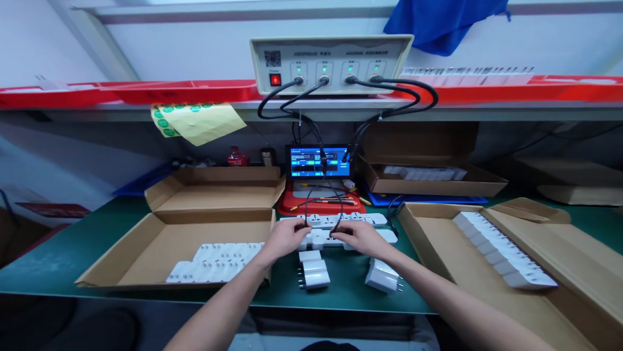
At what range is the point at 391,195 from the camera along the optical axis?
0.74m

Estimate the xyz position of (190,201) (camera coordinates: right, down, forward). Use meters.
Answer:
(-0.464, 0.133, 0.608)

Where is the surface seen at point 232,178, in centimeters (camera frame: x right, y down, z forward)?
(-35.0, 1.7, 72.1)

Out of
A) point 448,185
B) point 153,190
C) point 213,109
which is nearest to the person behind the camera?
point 213,109

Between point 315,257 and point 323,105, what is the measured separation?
19.73 inches

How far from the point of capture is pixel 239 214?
1.984 feet

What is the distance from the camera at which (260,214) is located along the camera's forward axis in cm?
61.5

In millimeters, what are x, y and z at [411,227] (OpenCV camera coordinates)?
(313, 218, 545)

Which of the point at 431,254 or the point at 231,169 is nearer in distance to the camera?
the point at 431,254

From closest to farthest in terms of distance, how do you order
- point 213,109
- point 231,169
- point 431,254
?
1. point 213,109
2. point 431,254
3. point 231,169

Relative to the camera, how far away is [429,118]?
1.357 ft

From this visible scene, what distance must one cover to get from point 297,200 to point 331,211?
0.457ft

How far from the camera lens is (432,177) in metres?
0.79

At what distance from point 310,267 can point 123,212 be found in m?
1.05

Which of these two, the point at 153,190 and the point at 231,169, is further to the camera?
the point at 231,169

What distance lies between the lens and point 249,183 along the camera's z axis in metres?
0.71

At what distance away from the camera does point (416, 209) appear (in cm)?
60.4

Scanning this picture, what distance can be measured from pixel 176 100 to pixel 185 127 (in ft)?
0.29

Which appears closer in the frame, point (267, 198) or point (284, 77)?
point (284, 77)

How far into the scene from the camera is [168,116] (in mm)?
367

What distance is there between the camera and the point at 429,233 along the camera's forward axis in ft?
2.17

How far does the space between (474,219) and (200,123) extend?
896mm

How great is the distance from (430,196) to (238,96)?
0.80 metres
